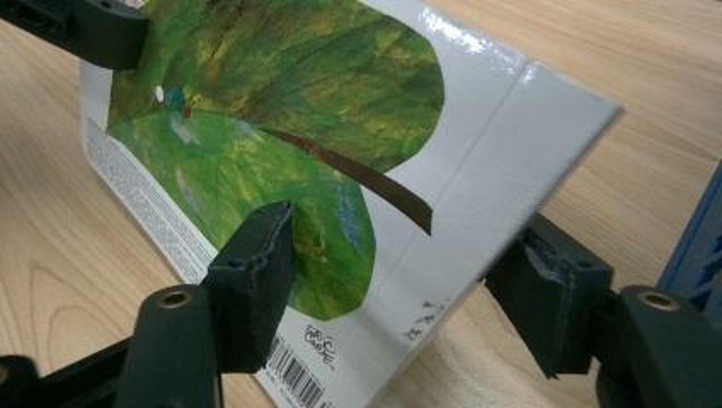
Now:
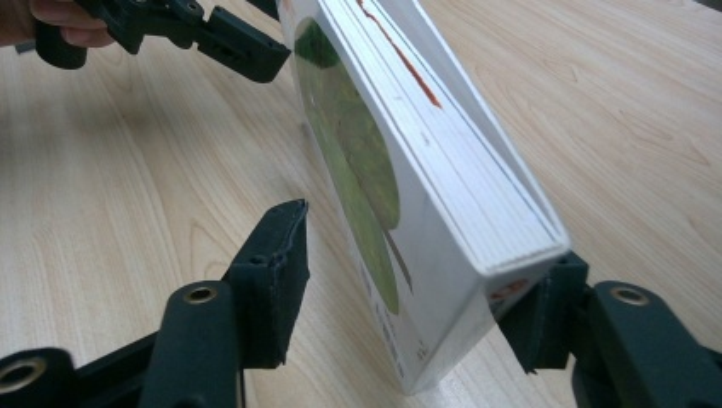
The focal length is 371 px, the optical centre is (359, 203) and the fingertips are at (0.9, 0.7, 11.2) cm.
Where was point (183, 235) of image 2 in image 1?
[19, 283]
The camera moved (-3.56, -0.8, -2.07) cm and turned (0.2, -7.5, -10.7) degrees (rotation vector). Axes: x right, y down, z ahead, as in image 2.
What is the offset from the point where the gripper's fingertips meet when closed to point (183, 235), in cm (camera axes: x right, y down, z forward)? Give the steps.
Same point in image 1: (19, 283)
Lens distortion: small
With the camera's turn undone = (19, 283) rotated by (-0.2, 7.5, 10.7) degrees = (91, 222)
Disparity in x = 91 - 183 = -92 px
Pixels from centre = 91 - 359 = -268 px
Depth = (focal length · move right - pixels from centre · move ahead) / disparity = (371 · (-3.56) - (-268) · (-2.07)) / (-92) = (-1320.76 - 554.76) / (-92) = -1875.52 / (-92) = 20.4 cm
Right of the camera = (x - centre x) · depth / focal length = (183 - 359) · 20.4 / 371 = -9.7 cm
Down from the camera = (y - centre y) · depth / focal length = (235 - 203) · 20.4 / 371 = 1.8 cm
Offset = (right, down, depth) - fingertips = (-9.7, 1.8, 20.4) - (0.9, 0.7, 11.2) = (-10.6, 1.1, 9.2) cm
Would closing now pinch that exact spot? no
